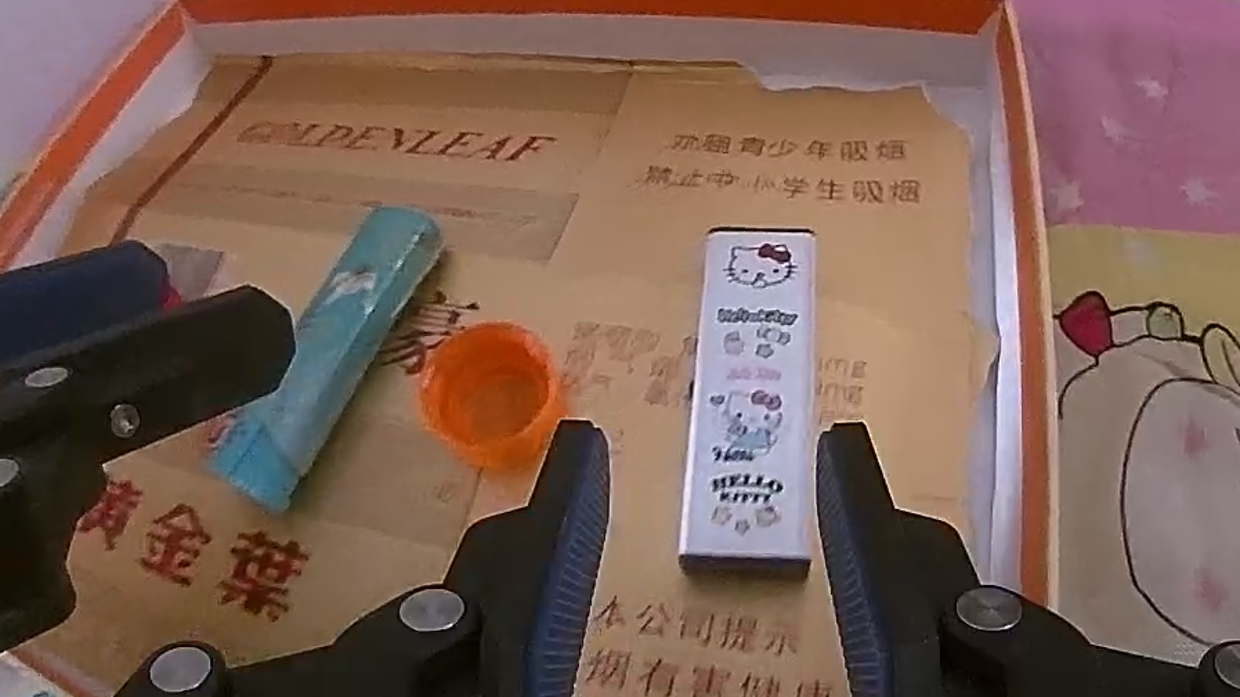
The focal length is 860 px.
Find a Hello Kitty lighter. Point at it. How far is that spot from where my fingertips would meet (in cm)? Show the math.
Where the fingertips would meet: pixel (726, 459), depth ≈ 12.9 cm
Hello Kitty lighter: pixel (745, 510), depth ≈ 15.5 cm
Forward = object depth - fingertip depth = 15.5 - 12.9 = 2.6 cm
Right of the fingertips ≈ 0.4 cm
Down from the fingertips ≈ 1.8 cm
Straight-line distance = sqrt(forward^2 + right^2 + down^2) = sqrt(2.6^2 + 0.4^2 + 1.8^2) = 3.2 cm
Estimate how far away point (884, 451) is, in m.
0.172
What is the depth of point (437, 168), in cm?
24.0
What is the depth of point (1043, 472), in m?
0.137
